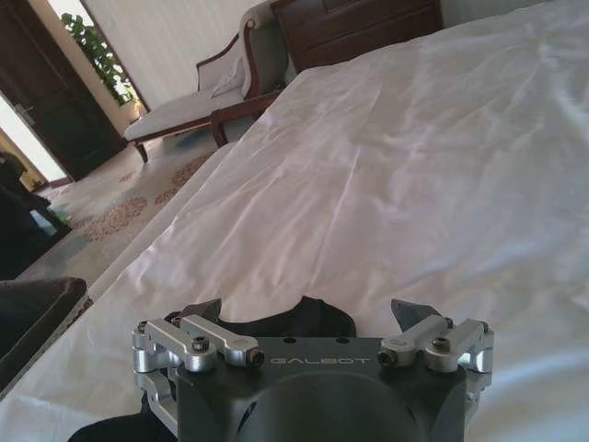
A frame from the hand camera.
Query: Judge whether the surface at x=340, y=70 lies more than 60 cm away from the camera.
a. No b. Yes
Result: b
Query: how far away is the surface at x=340, y=70 from the surface at x=106, y=79
a. 436 cm b. 309 cm c. 865 cm d. 614 cm
Result: a
Query: Depth check: which is nearer the camera, the surface at x=201, y=124 or the surface at x=100, y=332?
a. the surface at x=100, y=332 b. the surface at x=201, y=124
Result: a
Query: Along the viewing direction, how far away is the surface at x=106, y=79?
a. 1139 cm b. 722 cm c. 458 cm d. 1796 cm
Result: c
Query: please estimate depth for the surface at x=398, y=200
a. 98 cm b. 56 cm
Result: b
Query: In terms of depth, which comes first from the camera: the surface at x=154, y=59 or the surface at x=542, y=211?
a. the surface at x=542, y=211 b. the surface at x=154, y=59
Result: a
Query: Can you measure the surface at x=154, y=59 to the surface at x=542, y=211?
a. 256 cm b. 388 cm
Result: b
